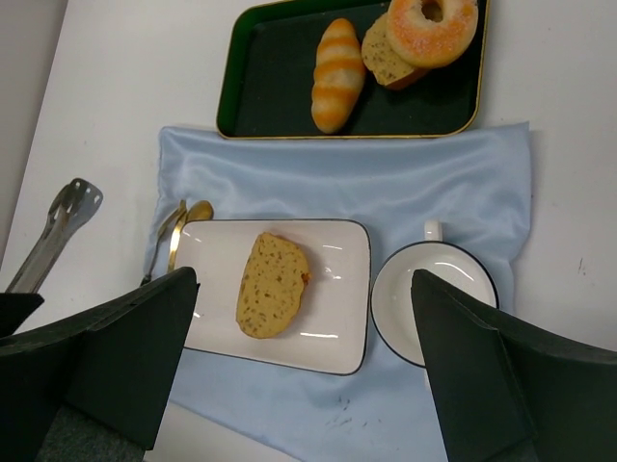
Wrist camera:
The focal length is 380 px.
1. Determine if the blue cloth at (468, 180) sits right or left of the bread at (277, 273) in the picture.
Right
2. Picture-wise, does getting the black tray at (264, 103) to the white plate at (324, 341) require moving it down or up?
Down
3. To get the white plate at (324, 341) to the blue cloth at (468, 180), which way does it have to go in the frame: down or up?
Up
4. Taking the blue cloth at (468, 180) as the reference point, is the white plate at (324, 341) to the right or to the left in the picture?
Left
5. To bring the blue cloth at (468, 180) to the black tray at (264, 103), is the motion to the right or to the left in the image?
Left
